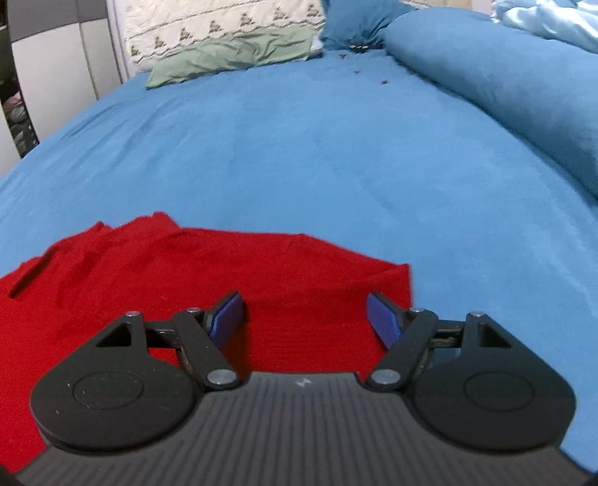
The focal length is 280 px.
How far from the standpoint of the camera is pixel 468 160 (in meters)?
0.248

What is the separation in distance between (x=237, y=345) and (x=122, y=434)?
0.272 feet

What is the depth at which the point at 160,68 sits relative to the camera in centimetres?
72.6

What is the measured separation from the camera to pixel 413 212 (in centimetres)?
19.5

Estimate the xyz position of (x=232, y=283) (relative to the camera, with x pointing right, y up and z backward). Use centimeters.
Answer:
(-3.9, -2.4, -14.5)

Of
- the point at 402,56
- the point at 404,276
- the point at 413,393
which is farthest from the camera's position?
the point at 402,56

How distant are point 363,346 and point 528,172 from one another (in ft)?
0.876

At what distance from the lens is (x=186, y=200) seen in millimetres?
226

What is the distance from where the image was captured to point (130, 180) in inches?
10.51

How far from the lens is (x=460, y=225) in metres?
0.179

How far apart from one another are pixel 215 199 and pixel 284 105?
0.912ft

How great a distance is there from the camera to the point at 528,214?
7.01 inches

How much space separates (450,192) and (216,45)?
3.009ft

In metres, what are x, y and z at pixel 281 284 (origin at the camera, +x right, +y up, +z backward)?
(-0.013, -0.025, -0.149)

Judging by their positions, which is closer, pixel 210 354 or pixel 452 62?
pixel 210 354

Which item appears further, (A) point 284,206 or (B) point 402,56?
(B) point 402,56

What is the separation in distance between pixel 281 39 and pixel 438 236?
34.71 inches

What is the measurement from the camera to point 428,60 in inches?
19.02

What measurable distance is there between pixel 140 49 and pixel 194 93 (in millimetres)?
762

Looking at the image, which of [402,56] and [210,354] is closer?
[210,354]

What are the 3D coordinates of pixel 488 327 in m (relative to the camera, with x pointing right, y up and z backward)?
(0.062, -0.030, -0.076)

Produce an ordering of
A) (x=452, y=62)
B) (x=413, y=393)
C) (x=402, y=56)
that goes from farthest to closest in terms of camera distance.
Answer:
(x=402, y=56), (x=452, y=62), (x=413, y=393)

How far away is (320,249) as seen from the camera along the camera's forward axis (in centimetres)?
17.2
